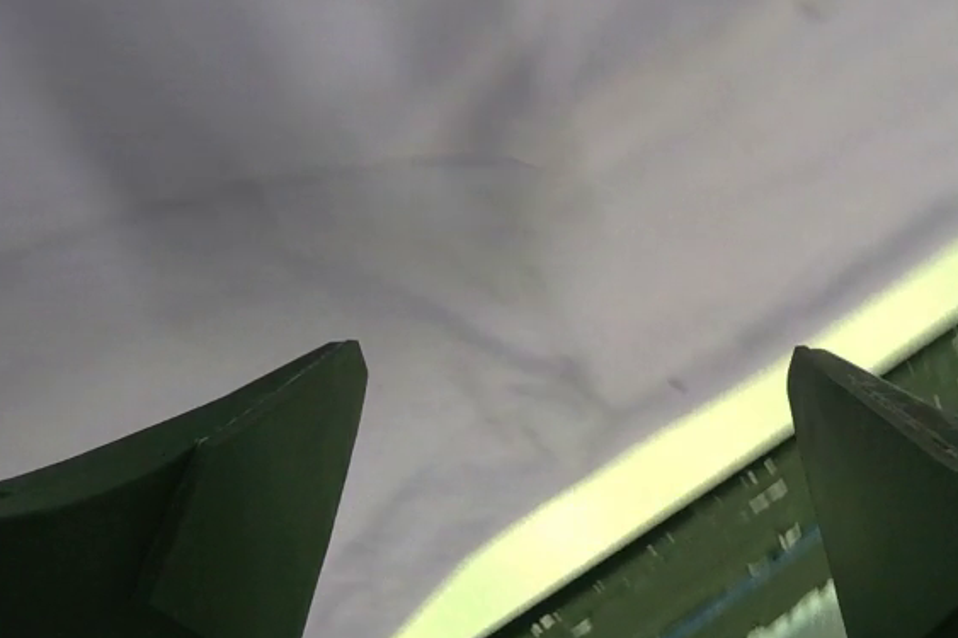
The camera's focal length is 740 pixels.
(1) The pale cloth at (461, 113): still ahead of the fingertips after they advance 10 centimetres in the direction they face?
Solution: No
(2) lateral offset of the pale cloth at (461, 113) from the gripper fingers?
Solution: Maybe 2.8 centimetres left.
